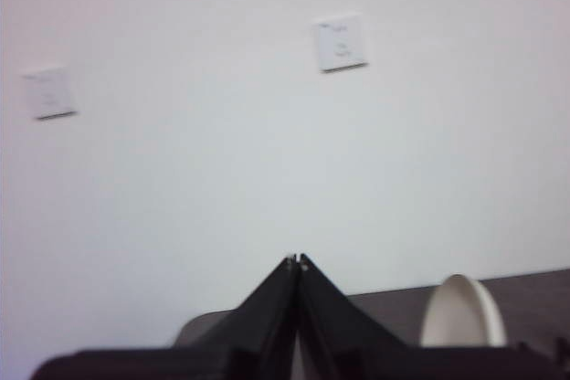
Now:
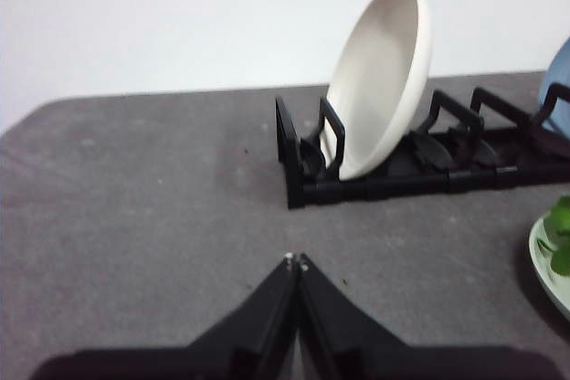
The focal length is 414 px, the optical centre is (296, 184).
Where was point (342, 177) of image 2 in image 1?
out of view
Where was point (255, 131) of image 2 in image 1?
hidden
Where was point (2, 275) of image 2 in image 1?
out of view
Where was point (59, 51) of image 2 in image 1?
[196, 280]
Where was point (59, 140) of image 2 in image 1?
hidden
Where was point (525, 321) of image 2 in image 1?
out of view
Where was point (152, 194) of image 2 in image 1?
out of view
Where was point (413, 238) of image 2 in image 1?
out of view
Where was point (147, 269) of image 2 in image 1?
out of view
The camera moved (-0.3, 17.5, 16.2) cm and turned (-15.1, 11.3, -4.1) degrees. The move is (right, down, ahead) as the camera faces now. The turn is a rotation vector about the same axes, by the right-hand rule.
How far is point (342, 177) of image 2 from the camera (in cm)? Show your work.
Match in image 1: out of view, so can't triangulate
Depth by eye ≈ 41.3 cm
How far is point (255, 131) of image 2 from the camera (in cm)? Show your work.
Match in image 1: hidden, so can't triangulate
Depth by eye ≈ 57.9 cm
